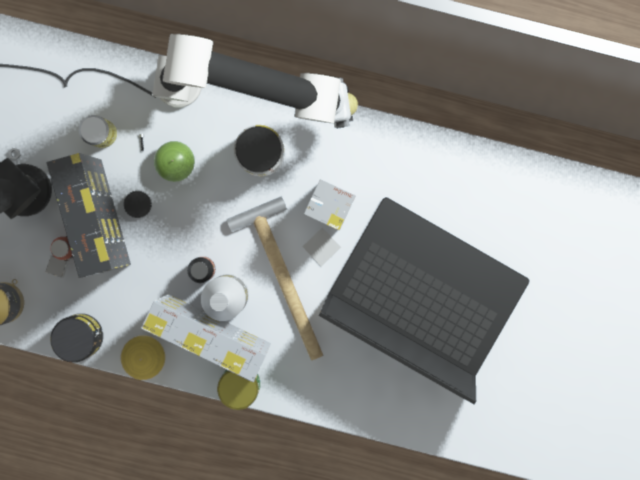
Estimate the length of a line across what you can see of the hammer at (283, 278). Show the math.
True span: about 29.9 cm
Opposite edges: (253, 207), (318, 357)
Span in the image = sqrt((318 - 253)^2 + (357 - 207)^2) = 163 px
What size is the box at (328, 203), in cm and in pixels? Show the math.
True span: about 6.5 cm
Opposite edges: (312, 196), (347, 212)
Span in the image = sqrt((347 - 312)^2 + (212 - 196)^2) = 38 px
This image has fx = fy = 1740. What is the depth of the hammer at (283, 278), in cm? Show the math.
Distance = focal length * true span / span in the image = 1740 * 29.9 / 163 = 319.2 cm
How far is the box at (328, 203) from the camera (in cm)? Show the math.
Distance = focal length * true span / span in the image = 1740 * 6.5 / 38 = 297.6 cm
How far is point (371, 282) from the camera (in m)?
3.179
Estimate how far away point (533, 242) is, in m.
3.190
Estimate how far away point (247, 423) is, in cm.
411.3
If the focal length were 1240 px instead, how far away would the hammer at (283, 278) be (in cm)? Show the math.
Distance = focal length * true span / span in the image = 1240 * 29.9 / 163 = 227.5 cm
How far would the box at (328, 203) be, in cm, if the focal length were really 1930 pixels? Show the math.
Distance = focal length * true span / span in the image = 1930 * 6.5 / 38 = 330.1 cm
